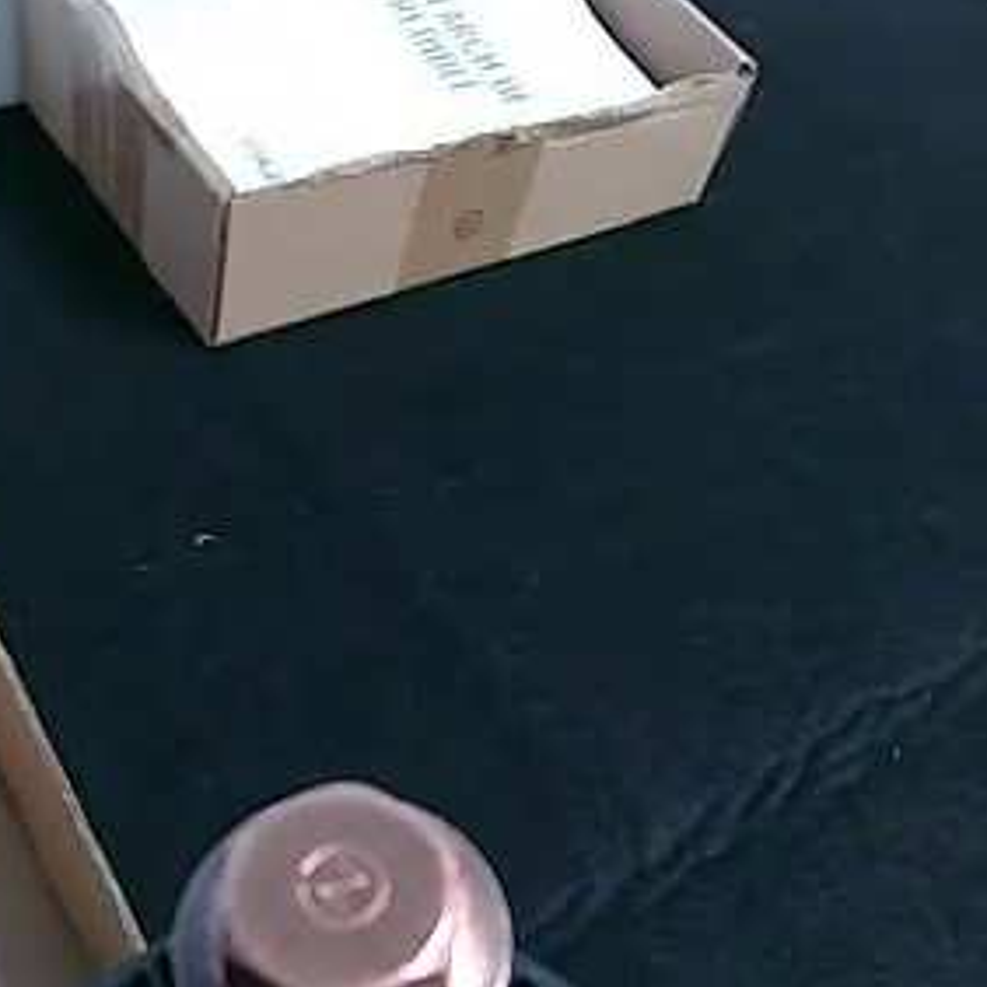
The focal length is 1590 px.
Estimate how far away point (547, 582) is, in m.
0.40
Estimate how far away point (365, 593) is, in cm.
38.5
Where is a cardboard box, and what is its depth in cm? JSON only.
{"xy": [250, 264], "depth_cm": 39.8}
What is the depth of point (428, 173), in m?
0.41
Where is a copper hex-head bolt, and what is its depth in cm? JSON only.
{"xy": [344, 929], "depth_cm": 10.1}
